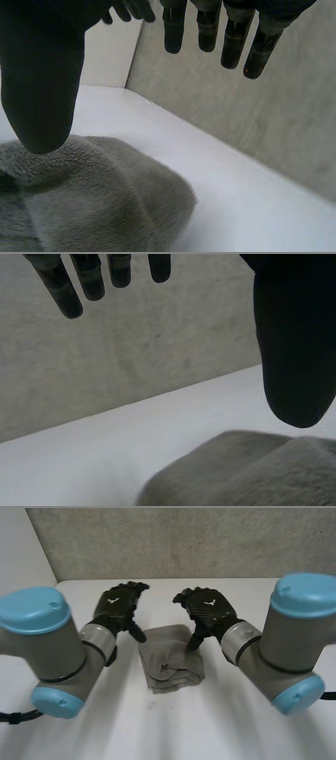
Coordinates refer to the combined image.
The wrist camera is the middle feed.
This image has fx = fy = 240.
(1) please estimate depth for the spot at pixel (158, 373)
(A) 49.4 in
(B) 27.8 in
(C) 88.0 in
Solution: B
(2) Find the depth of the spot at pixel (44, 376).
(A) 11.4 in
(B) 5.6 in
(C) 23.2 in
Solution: C
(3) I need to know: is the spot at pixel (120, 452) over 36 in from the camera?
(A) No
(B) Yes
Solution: A
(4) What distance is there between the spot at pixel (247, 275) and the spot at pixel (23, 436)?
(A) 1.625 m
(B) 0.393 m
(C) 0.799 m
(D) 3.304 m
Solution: C
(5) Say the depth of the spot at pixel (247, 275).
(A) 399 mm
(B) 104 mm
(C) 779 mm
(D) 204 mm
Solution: C
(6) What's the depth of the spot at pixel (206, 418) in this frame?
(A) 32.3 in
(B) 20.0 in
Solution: B
